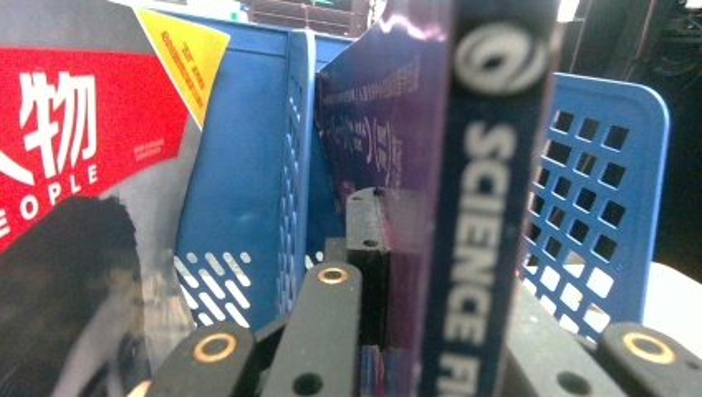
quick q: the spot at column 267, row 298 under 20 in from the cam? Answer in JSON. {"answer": true}
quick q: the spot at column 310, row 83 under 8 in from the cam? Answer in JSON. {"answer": true}
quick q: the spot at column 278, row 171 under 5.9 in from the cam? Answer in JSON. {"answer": false}
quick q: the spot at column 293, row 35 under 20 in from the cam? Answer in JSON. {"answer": true}
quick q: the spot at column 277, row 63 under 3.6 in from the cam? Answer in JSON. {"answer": false}
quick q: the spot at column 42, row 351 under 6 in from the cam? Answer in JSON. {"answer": true}
